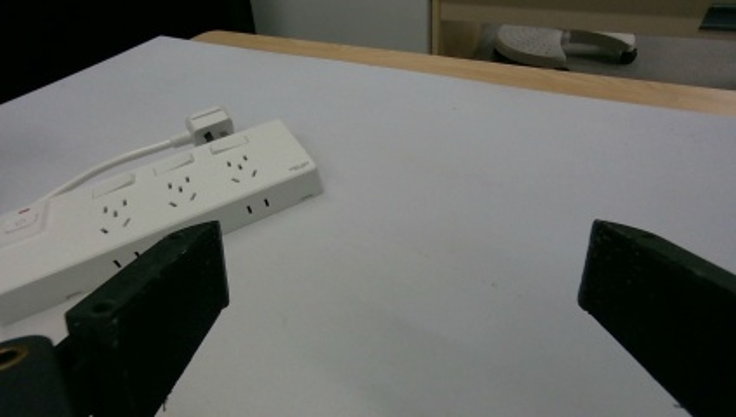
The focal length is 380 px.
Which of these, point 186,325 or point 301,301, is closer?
point 186,325

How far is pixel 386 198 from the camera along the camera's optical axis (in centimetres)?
27.2

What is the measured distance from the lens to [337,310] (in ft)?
0.69

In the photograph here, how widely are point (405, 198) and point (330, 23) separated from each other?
1480mm

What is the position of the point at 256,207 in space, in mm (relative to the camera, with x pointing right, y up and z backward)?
(-77, 1, -262)

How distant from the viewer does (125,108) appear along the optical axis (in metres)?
0.42

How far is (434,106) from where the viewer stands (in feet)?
1.19

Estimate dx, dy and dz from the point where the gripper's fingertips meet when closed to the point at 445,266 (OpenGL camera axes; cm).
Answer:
(3.8, -2.6, -11.2)

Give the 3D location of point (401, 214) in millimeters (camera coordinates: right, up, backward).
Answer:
(24, -3, -260)

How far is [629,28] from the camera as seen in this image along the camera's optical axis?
1179 mm

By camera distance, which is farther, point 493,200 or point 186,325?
point 493,200

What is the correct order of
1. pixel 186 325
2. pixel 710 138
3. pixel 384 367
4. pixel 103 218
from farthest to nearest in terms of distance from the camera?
pixel 710 138
pixel 103 218
pixel 384 367
pixel 186 325

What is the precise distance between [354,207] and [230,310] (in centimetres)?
10.6

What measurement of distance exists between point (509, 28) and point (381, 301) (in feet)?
6.44

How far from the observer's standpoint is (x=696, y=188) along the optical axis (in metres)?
0.25

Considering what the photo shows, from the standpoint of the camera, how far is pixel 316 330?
20.2 centimetres

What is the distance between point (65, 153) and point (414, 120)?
339 millimetres

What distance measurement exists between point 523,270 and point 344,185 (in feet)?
0.46

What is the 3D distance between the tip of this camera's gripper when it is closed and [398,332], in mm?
101

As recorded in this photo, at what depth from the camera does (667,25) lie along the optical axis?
1126 mm

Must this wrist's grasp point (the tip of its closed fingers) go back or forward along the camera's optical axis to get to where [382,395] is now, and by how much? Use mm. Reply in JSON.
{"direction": "forward", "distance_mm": 62}

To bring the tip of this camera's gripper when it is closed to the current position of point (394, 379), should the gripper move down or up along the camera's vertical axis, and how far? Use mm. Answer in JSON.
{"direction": "down", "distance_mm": 73}

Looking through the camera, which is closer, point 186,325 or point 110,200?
point 186,325

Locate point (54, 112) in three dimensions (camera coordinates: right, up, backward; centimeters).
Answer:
(-36.4, 11.4, -43.7)

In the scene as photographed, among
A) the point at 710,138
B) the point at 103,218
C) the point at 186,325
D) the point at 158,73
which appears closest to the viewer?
the point at 186,325

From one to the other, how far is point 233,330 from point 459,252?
0.14 m

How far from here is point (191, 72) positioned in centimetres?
48.6
